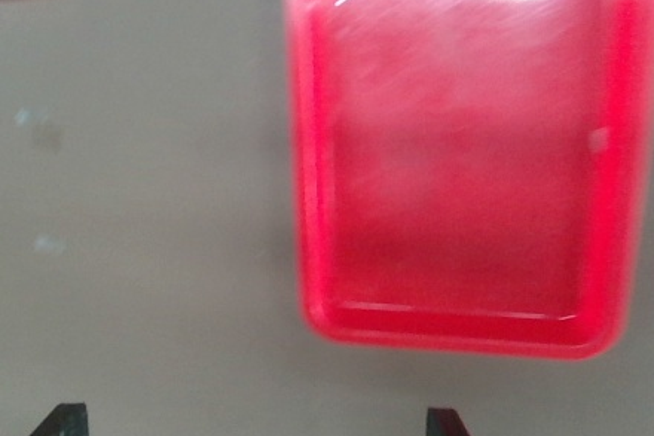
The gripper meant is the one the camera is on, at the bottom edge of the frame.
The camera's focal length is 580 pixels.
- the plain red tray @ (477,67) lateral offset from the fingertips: Right 15.4 cm
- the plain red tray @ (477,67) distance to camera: 45.7 cm
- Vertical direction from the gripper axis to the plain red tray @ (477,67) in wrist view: Up
